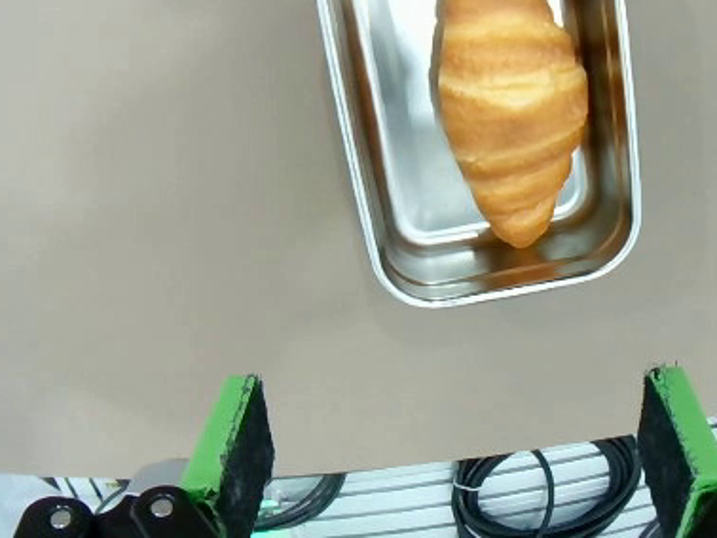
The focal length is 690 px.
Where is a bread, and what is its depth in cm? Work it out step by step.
Location: (511, 76)
Edges: (439, 97), (587, 97)
Size in the image = 587 - 439 = 148 px
Actual size ≈ 6.7 cm
Depth = focal length * actual size / size in the image = 690 * 6.7 / 148 = 31.2 cm
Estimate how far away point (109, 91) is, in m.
0.326
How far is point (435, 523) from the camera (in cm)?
61.1
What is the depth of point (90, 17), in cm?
31.3
